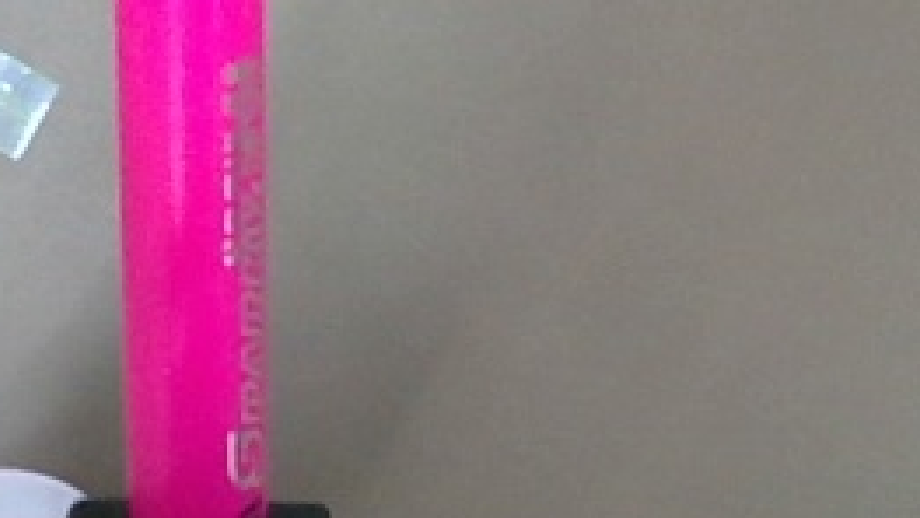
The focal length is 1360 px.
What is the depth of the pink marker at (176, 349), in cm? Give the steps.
Physical size ≈ 1.5 cm
Opposite edges: (126, 350), (263, 349)
Size in pixels = sqrt((263 - 126)^2 + (350 - 349)^2) = 137 px
Distance from the camera = focal length * physical size / size in pixels = 1360 * 1.5 / 137 = 14.9 cm
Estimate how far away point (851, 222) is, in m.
0.389
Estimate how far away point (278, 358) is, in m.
0.355
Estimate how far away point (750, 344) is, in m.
0.378
